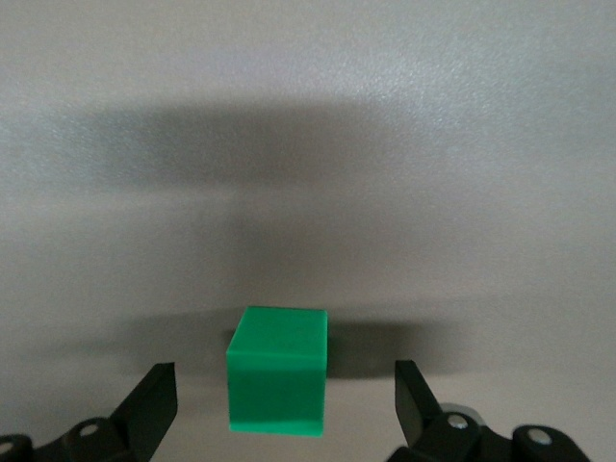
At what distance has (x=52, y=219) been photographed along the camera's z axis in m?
0.15

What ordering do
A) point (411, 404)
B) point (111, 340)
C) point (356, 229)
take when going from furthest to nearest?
point (111, 340) → point (356, 229) → point (411, 404)

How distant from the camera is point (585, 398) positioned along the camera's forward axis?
0.553 ft

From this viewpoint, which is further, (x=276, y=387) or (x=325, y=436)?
(x=325, y=436)

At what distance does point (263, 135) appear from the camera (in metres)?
0.14

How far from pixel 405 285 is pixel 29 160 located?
0.16 m

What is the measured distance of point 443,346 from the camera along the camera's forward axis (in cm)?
16.4

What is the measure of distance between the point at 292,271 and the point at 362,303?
3.3 centimetres

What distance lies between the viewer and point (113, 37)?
134 mm

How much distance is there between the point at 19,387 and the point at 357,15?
22.6cm

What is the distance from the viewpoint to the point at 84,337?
17.1 centimetres

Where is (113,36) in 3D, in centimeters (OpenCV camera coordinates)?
(-7.1, -7.1, 13.3)

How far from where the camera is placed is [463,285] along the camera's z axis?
0.509 feet

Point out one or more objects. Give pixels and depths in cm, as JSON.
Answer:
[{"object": "green cube", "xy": [279, 346], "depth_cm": 13.4}]

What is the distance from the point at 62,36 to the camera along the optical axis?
13.4 cm

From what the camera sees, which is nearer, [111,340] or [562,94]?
[562,94]

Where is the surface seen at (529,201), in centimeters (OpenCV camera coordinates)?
(8.5, -1.2, 14.4)

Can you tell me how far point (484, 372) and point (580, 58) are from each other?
0.13m
